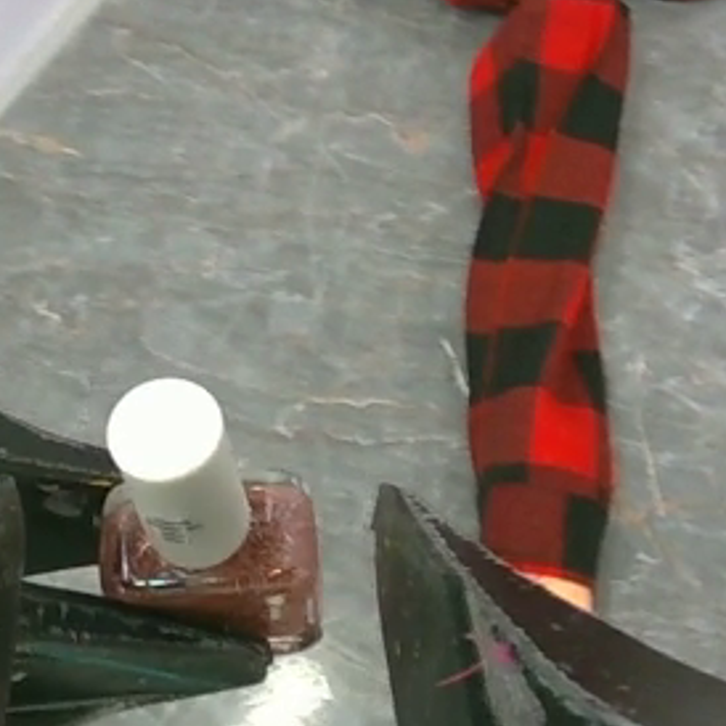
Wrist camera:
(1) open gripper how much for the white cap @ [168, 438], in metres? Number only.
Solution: 0.015
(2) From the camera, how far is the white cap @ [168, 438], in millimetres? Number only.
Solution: 136
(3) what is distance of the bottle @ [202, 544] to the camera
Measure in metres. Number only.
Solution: 0.152
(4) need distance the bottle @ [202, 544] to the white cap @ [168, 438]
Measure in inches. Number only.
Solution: 0.9
